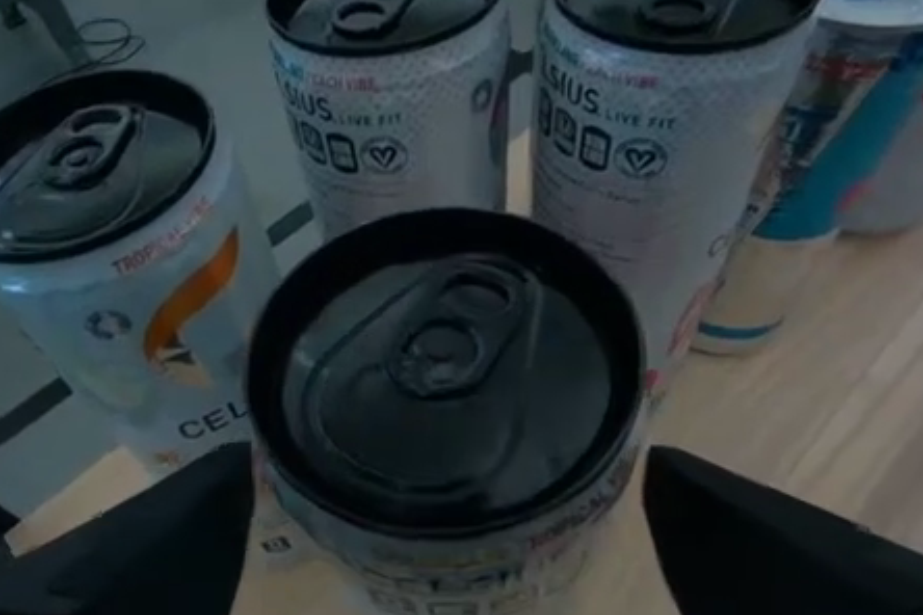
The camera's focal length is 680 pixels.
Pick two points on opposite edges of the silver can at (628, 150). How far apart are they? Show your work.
Real size ~ 5.4 cm
Endpoints: (538, 115), (747, 196)
Size in the image = sqrt((747 - 538)**2 + (196 - 115)**2) = 224 px
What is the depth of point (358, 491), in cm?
8.3
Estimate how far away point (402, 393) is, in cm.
8.9
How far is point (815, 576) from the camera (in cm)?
7.0
